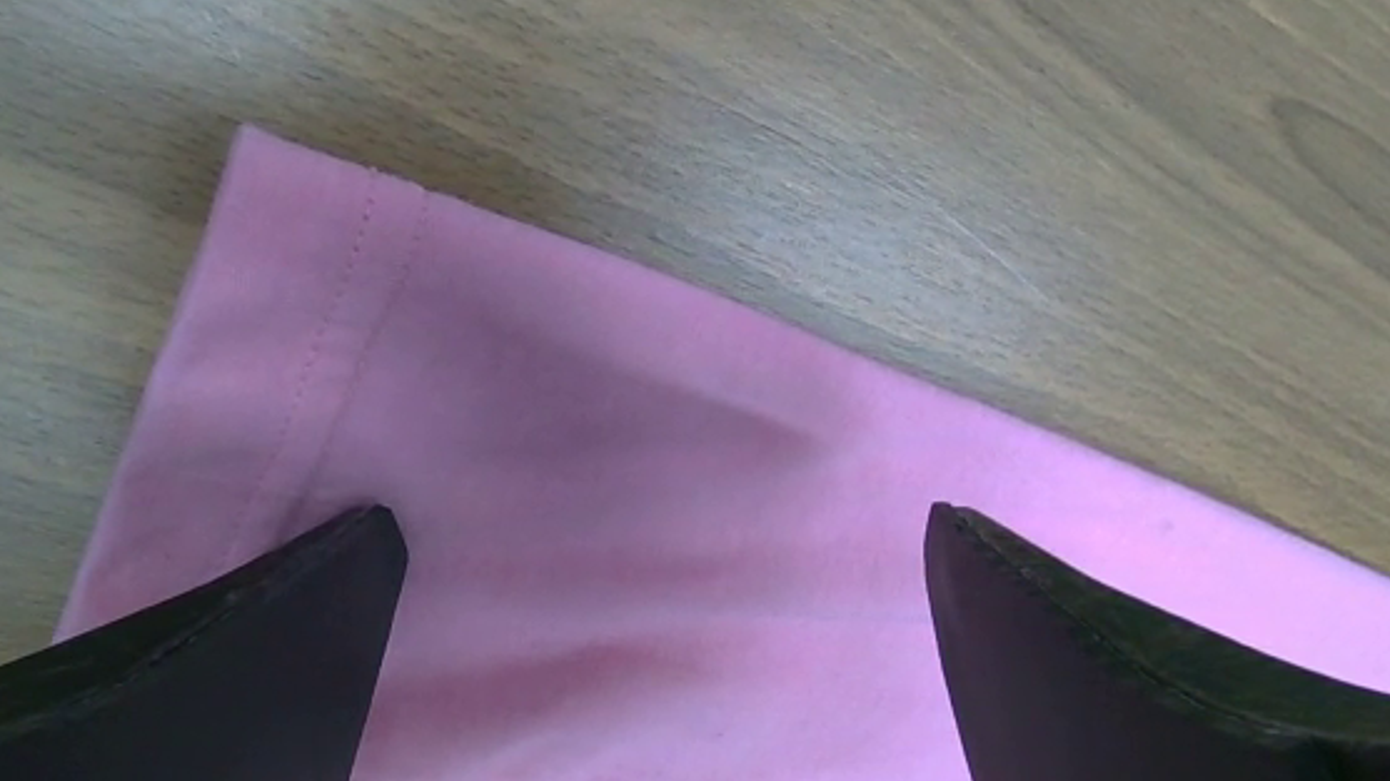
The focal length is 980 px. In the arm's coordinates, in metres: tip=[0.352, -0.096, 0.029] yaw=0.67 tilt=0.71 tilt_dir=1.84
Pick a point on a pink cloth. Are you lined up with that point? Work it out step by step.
Pink cloth: at (645, 505)
Going straight down, the gripper lands at: (634, 498)
Error right in the picture ≈ 0.002 m
Error up in the picture ≈ -0.001 m
Picture right, in the arm's axes = (cos(yaw), sin(yaw)) = (cos(0.67), sin(0.67)) = (0.784, 0.621)
Picture up, in the arm's axes = (-sin(yaw), cos(yaw)) = (-0.621, 0.784)
Move = error right · picture right + error up · picture up = 0.002 · (0.784, 0.621) + (-0.001) · (-0.621, 0.784) = (0.002, 0.000) m
New position = tip + move = (0.352, -0.096) + (0.002, 0.000) = (0.354, -0.096) m
Length of the move = √(0.002² + 0.000²) = 0.002 m
Lined up (within 0.02 m)? 0.002 < 0.02, so yes
